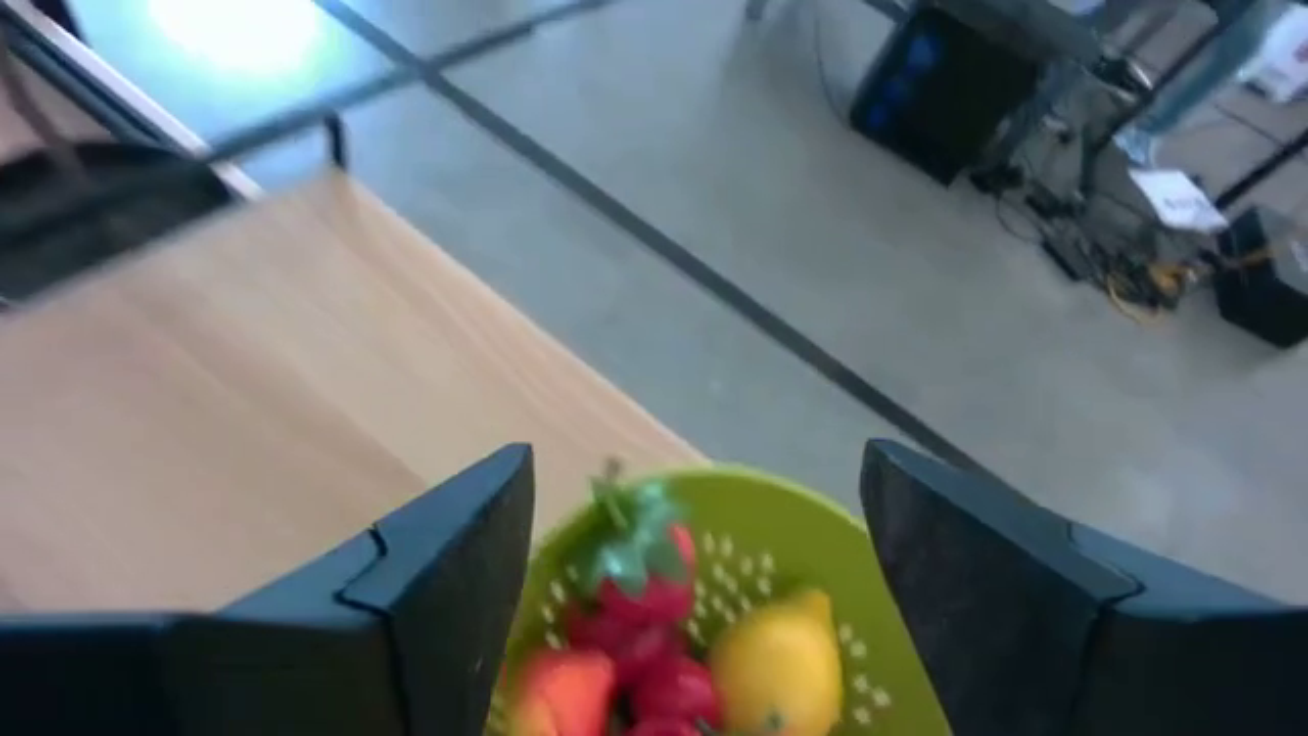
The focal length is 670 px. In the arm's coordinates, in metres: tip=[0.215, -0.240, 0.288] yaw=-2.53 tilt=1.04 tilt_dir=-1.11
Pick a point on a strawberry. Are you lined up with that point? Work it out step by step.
Strawberry: at (634, 573)
Going straight down, the gripper lands at: (597, 645)
Gap right in the image: about 0.004 m
Gap up in the image: about 0.012 m
Image right, in the arm's axes = (cos(yaw), sin(yaw)) = (cos(-2.53), sin(-2.53)) = (-0.819, -0.574)
Image up, in the arm's axes = (-sin(yaw), cos(yaw)) = (0.574, -0.819)
Move = gap right * image right + gap up * image up = 0.004 * (-0.819, -0.574) + 0.012 * (0.574, -0.819) = (0.004, -0.012) m
Target = tip + move = (0.215, -0.240) + (0.004, -0.012) = (0.219, -0.252) m
Distance to move = sqrt(0.004^2 + (-0.012)^2) = 0.013 m
Lined up (within 0.02 m)? 0.013 < 0.02, so yes
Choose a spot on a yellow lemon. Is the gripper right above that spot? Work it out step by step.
Yellow lemon: at (777, 665)
Going straight down, the gripper lands at: (597, 645)
Gap right in the image: about 0.056 m
Gap up in the image: about -0.002 m
Image right, in the arm's axes = (cos(yaw), sin(yaw)) = (cos(-2.53), sin(-2.53)) = (-0.819, -0.574)
Image up, in the arm's axes = (-sin(yaw), cos(yaw)) = (0.574, -0.819)
Move = gap right * image right + gap up * image up = 0.056 * (-0.819, -0.574) + (-0.002) * (0.574, -0.819) = (-0.047, -0.031) m
Target = tip + move = (0.215, -0.240) + (-0.047, -0.031) = (0.168, -0.271) m
Distance to move = sqrt((-0.047)^2 + (-0.031)^2) = 0.056 m
Lined up (within 0.02 m)? 0.056 >= 0.02, so no
